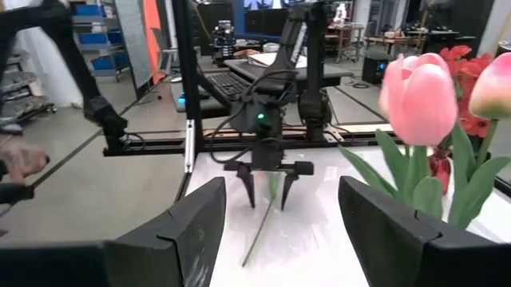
### In a 1x2 grid whose cells are indexed by increasing x, which cell contains the pink bloom seen at 417,96, column 1 or column 0?
Column 1

### Would the centre of the photo get closer to the pink bloom seen at 417,96 if the pink bloom seen at 417,96 were nudged slightly rightward?
No

### In the camera's view, shifting the gripper which way, left or right, would narrow the sideways gap to the green tulip stem seen at 493,123?
Right

### First claim: the pink bloom seen at 417,96 is nearer the camera than the green tulip stem seen at 493,123. Second claim: the green tulip stem seen at 493,123 is nearer the camera than the pink bloom seen at 417,96. Which is false, the second claim or the first claim?
The second claim

